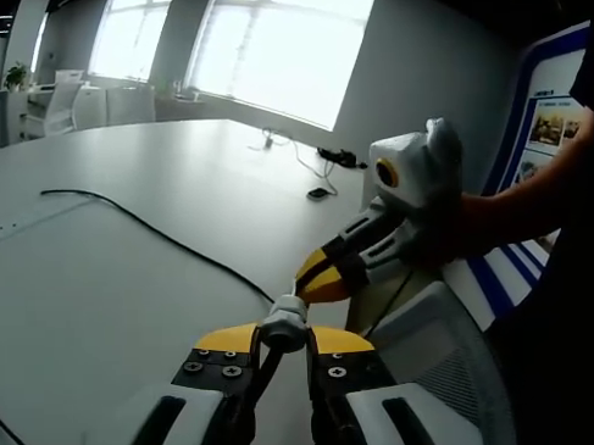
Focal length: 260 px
**Question:** Give the 3D distance separating the point at (x=278, y=44) and the point at (x=318, y=183).
**Answer:** Around 74.3 inches.

**Question:** Find the distance between the point at (x=246, y=377) and the camera.
**Answer:** 2.8 inches, roughly.

**Question:** Give the depth of the point at (x=278, y=44) relative to the camera.
**Answer:** I'd say 82.1 inches.

**Question:** dist the point at (x=246, y=377) to the point at (x=184, y=104)?
**Answer:** It's about 106.2 inches.

**Question:** So how far away from us is the point at (x=184, y=104) in this picture?
**Answer:** It's about 86.8 inches away.

**Question:** I'm wondering how far the point at (x=262, y=205) is from the point at (x=227, y=1).
**Answer:** It comes to 112.0 inches.

**Question:** Distance from camera to the point at (x=318, y=183) minus distance to the point at (x=262, y=205): what is it?
**Answer:** 14.8 inches more distance.

